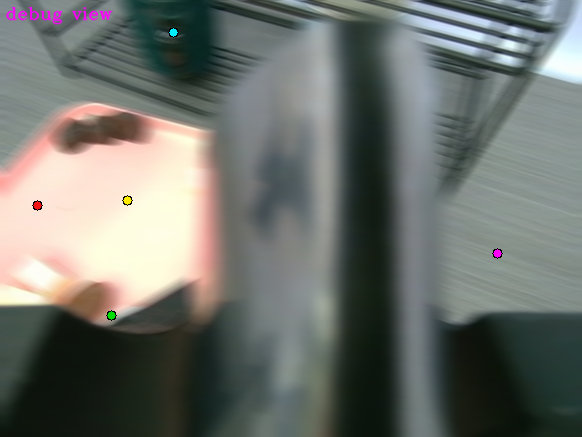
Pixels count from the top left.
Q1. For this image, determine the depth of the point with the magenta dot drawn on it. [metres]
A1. 0.298 m

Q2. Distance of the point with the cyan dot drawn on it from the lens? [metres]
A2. 0.310 m

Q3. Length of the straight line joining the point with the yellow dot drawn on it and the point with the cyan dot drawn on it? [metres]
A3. 0.153 m

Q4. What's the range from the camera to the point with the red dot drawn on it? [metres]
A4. 0.310 m

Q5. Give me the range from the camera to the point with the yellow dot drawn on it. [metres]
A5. 0.314 m

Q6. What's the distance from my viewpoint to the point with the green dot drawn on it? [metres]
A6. 0.239 m

